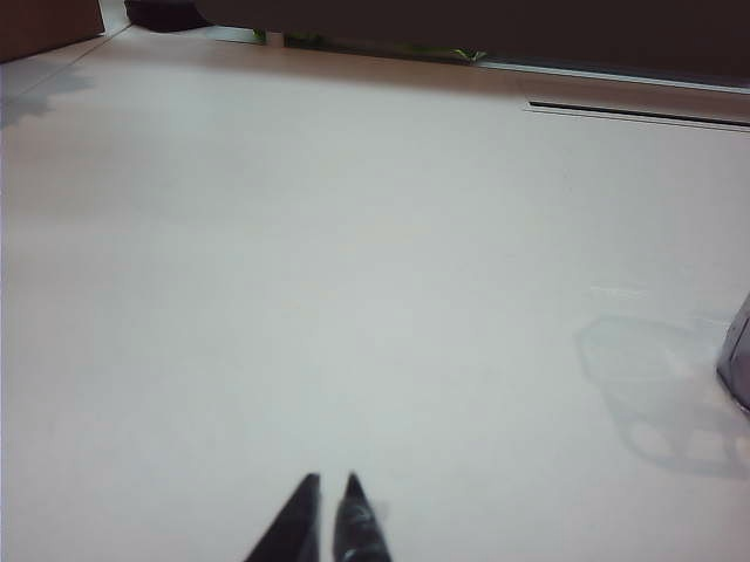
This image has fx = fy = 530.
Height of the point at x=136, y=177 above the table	0.0 cm
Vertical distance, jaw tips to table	11.9 cm
